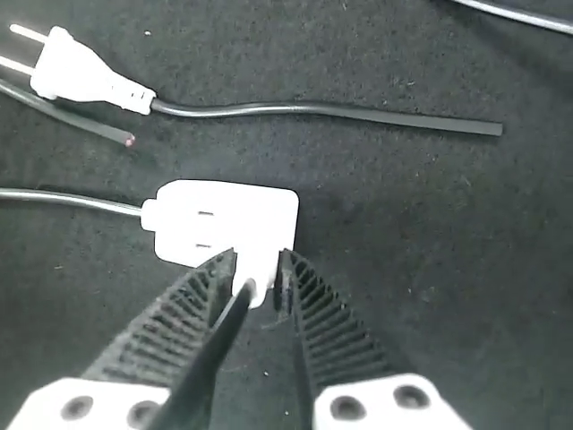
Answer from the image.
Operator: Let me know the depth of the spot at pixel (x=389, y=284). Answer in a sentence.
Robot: The camera sees the spot at pixel (x=389, y=284) at a depth of 15.8 cm.
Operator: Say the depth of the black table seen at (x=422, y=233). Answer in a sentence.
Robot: Measured from the camera, the black table seen at (x=422, y=233) is 15.4 cm away.
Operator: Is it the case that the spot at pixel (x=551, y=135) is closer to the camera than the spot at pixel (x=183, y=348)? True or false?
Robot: false
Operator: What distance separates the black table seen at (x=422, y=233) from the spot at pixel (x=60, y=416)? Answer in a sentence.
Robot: distance from the black table seen at (x=422, y=233) to the spot at pixel (x=60, y=416) is roughly 12.5 cm
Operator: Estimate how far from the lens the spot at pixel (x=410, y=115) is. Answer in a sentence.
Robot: The z-distance from the camera to the spot at pixel (x=410, y=115) is 14.4 cm.
